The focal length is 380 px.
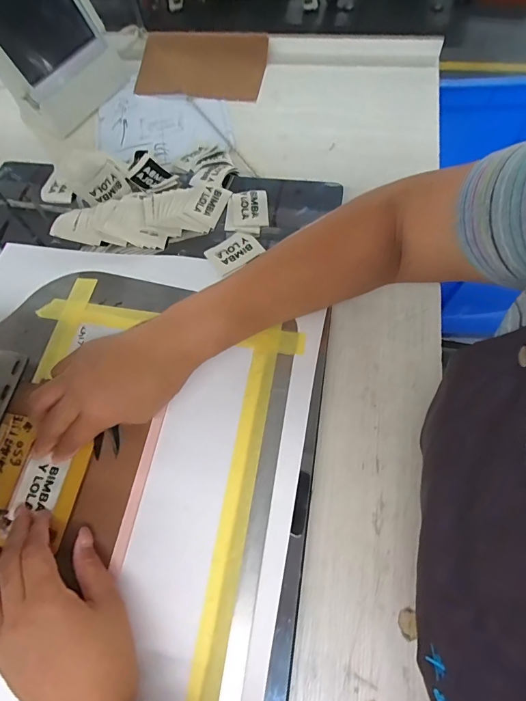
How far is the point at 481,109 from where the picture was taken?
639 mm

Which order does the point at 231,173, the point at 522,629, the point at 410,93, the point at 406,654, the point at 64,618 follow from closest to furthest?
the point at 522,629
the point at 64,618
the point at 406,654
the point at 231,173
the point at 410,93

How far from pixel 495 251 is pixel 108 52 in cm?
61.4

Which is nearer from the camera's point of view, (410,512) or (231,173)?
(410,512)

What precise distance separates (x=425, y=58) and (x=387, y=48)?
0.058 meters

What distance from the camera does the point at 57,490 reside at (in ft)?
1.110

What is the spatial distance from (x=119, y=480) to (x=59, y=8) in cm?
61.5

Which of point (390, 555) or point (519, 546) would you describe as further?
point (390, 555)

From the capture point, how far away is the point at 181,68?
608 mm

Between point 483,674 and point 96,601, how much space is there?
0.806 ft

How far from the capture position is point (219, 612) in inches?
11.49

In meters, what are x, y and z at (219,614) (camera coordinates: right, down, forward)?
(-0.033, 0.200, 0.291)

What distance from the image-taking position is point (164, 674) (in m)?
0.275

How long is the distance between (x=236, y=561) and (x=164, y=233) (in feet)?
1.115

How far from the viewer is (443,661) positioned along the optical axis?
0.716 ft

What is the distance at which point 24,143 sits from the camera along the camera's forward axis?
1.904 ft

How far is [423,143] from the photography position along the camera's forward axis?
1.648ft

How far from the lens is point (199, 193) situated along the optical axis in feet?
1.476

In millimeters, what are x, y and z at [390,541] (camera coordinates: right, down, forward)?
(106, 158, 319)

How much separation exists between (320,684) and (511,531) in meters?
0.206

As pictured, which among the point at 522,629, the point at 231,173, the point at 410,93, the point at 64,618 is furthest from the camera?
the point at 410,93

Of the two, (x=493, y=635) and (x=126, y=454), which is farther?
(x=126, y=454)

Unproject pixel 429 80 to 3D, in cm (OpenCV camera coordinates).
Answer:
(23.8, -38.5, 54.9)
